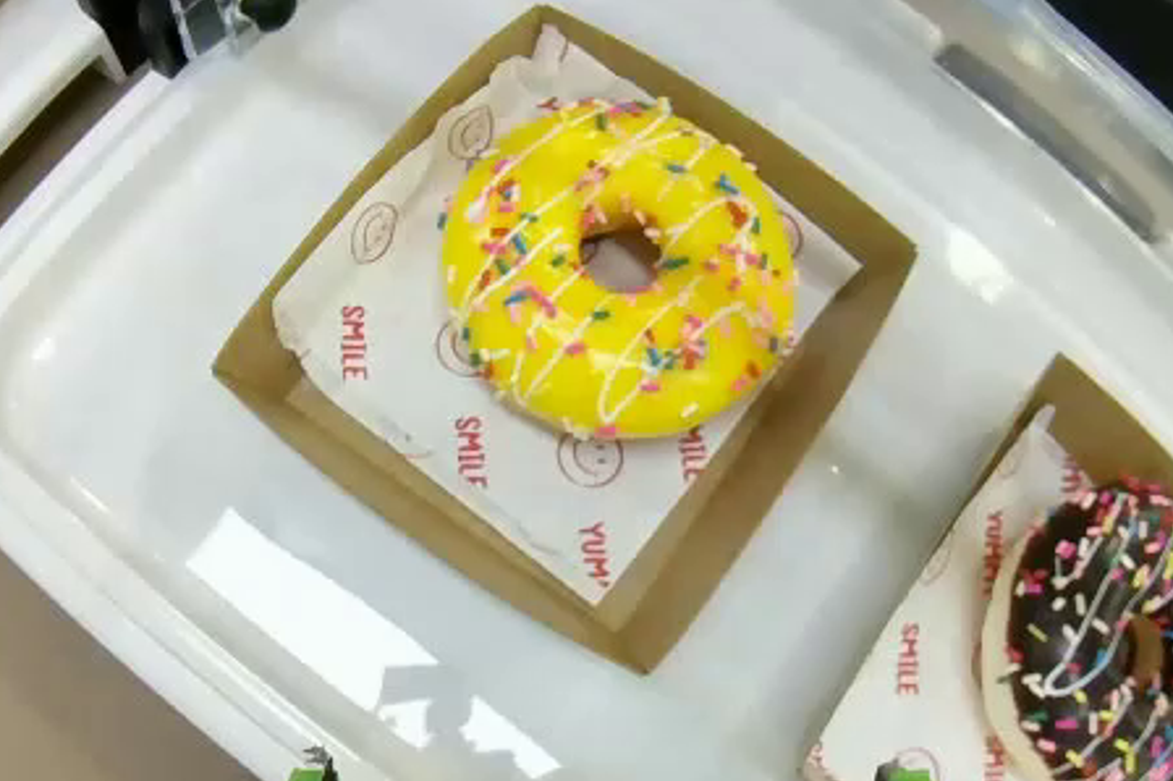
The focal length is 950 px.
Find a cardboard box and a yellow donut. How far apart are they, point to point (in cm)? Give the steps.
Cardboard box: at (661, 593), depth ≈ 24.5 cm
Yellow donut: at (600, 362), depth ≈ 22.4 cm
Difference in the image plane ≈ 5.9 cm
Depth difference = 24.5 - 22.4 = 2.1 cm
Straight-line distance = √(difference in the image plane² + depth difference²) = √(5.9² + 2.1²) = 6.3 cm
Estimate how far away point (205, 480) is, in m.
0.24
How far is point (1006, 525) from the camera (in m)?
0.25
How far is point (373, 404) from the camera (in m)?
0.25
